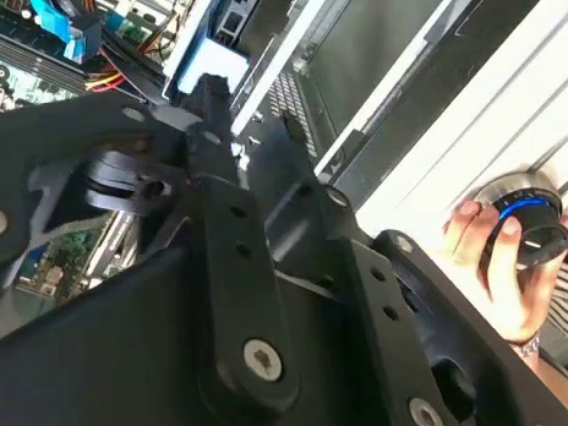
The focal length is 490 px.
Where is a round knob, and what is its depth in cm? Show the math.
Pixel: (526, 197)
Opposite edges: (510, 175), (533, 264)
Size in the image = √((533 − 510)² + (264 − 175)²) = 92 px
Real size ≈ 7.5 cm
Distance from the camera = focal length × real size / size in the image = 490 × 7.5 / 92 = 39.9 cm
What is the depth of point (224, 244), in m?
0.081
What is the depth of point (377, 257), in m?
0.100
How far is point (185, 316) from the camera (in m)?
0.072
